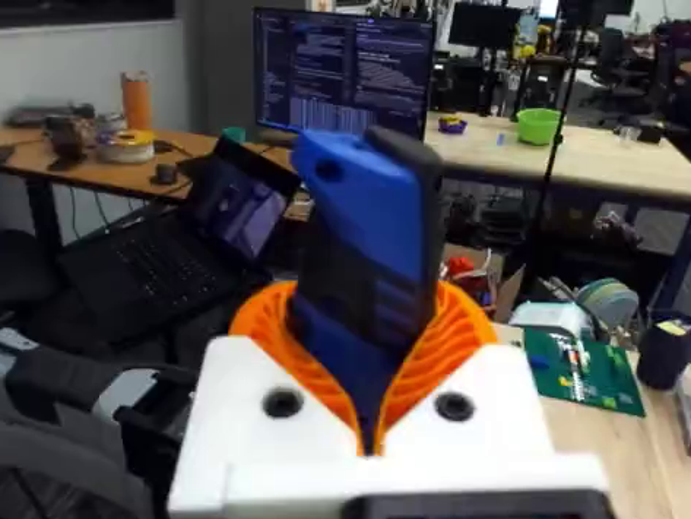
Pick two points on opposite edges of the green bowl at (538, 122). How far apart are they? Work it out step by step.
Real size ≈ 18.0 cm
Edges: (519, 127), (555, 127)
Apparent size = 555 - 519 = 36 px
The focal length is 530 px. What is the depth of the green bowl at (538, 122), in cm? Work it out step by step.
Distance from the camera = focal length × real size / apparent size = 530 × 18.0 / 36 = 265.0 cm
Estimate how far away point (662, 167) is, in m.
2.60
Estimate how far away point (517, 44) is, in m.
5.71
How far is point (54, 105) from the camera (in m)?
2.48
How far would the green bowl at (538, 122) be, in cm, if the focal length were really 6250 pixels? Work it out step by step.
Distance from the camera = focal length × real size / apparent size = 6250 × 18.0 / 36 = 3125.0 cm
